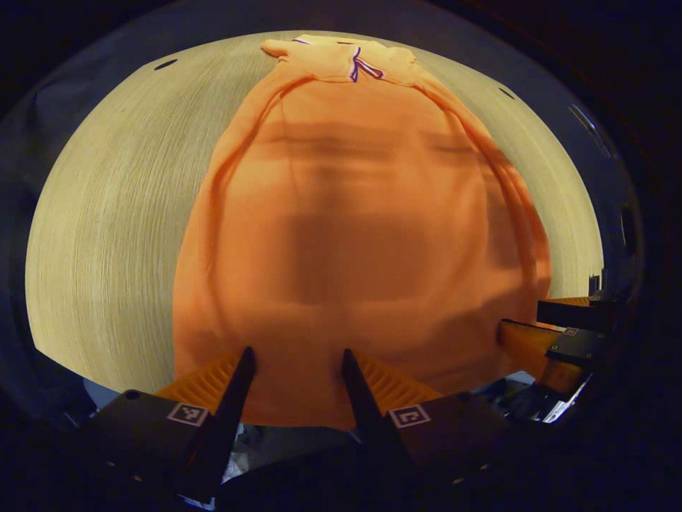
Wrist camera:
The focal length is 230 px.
[request] distance from camera to the spot at (322, 96)? In inches, please. Just the number.
[reply] 7.1
[request] Of the spot at (249, 257) and the spot at (490, 249), which lies nearer to the camera?
[reply] spot at (249, 257)
[request] From where this photo was taken, how far away is the spot at (178, 364)? In inches, please. Just the number.
[reply] 4.6
